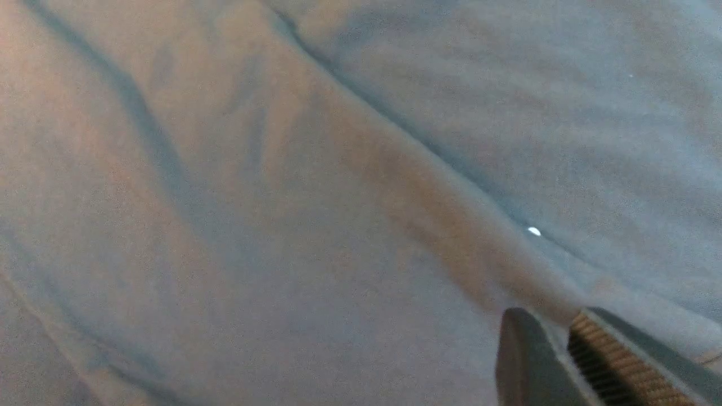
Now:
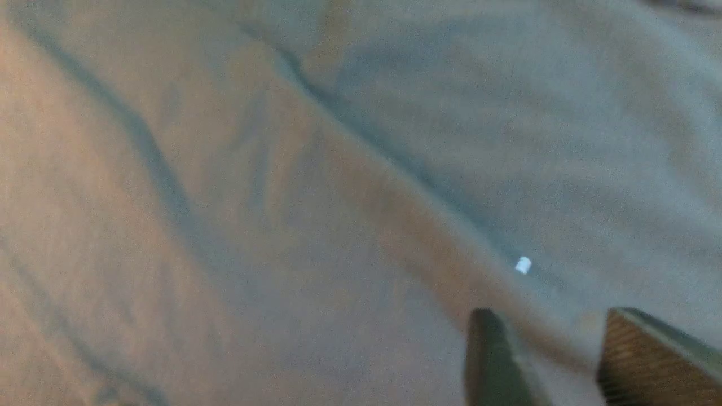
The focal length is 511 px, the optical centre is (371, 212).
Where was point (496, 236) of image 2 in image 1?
[504, 203]
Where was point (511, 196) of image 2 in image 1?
[520, 162]
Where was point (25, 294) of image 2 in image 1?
[8, 260]
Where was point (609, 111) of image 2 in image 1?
[620, 77]
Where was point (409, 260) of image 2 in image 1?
[414, 227]
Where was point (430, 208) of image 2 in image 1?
[436, 174]
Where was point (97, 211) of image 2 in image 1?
[86, 175]
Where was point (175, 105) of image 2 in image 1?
[169, 67]
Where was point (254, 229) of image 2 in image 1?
[251, 194]
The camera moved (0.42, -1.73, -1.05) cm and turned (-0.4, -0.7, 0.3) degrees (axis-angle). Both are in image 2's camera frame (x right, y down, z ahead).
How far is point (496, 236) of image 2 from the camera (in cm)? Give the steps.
In image 1: (504, 203)
Lens distortion: small
Corrected for the turn = (504, 203) rotated by (0.4, 0.7, -0.3) degrees = (511, 199)
Parallax in y = 199 - 236 = -37 px
Pixels from centre = 199 - 212 = -13 px
Depth = (focal length · move down - pixels from centre · move ahead) / parallax = (511 · (-1.73) - (-13) · (-1.05)) / (-37) = (-884.03 - 13.65) / (-37) = -897.68 / (-37) = 24.3 cm
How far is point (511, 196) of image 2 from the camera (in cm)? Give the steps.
In image 1: (520, 162)
Lens distortion: small
Corrected for the turn = (520, 162) rotated by (0.4, 0.7, -0.3) degrees = (527, 157)
Parallax in y = 157 - 196 = -39 px
Pixels from centre = 157 - 212 = -55 px
Depth = (focal length · move down - pixels from centre · move ahead) / parallax = (511 · (-1.73) - (-55) · (-1.05)) / (-39) = (-884.03 - 57.75) / (-39) = -941.78 / (-39) = 24.1 cm
